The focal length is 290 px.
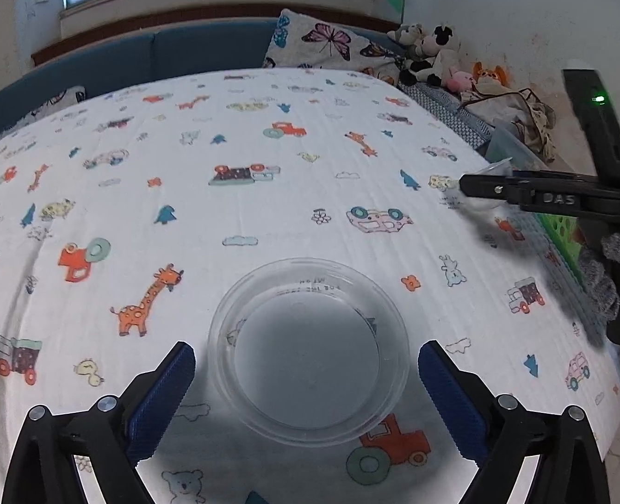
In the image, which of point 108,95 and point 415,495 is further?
point 108,95

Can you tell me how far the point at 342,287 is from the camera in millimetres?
164

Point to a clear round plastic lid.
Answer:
(310, 353)

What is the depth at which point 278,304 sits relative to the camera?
0.496 ft

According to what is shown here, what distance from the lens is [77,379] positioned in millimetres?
101

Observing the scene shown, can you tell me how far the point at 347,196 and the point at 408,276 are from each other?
0.080m

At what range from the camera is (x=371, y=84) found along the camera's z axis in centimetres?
44.9

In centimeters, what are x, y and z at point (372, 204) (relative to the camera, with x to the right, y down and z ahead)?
(4.9, -3.7, 21.7)

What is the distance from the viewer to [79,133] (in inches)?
9.90

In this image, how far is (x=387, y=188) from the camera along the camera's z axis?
235 mm

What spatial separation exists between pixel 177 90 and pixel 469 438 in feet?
1.545

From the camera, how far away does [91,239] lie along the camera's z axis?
158 mm

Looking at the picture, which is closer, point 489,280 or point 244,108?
point 489,280

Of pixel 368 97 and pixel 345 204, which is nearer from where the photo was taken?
pixel 345 204

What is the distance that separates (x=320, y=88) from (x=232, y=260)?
0.351 m

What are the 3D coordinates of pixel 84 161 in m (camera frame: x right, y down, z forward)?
(-0.229, -0.096, 0.213)

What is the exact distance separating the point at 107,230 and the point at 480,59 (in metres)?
1.442

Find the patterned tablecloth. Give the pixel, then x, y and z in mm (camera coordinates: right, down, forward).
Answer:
[259,145], at (-47, -101, 252)

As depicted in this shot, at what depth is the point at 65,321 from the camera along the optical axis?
0.118 metres
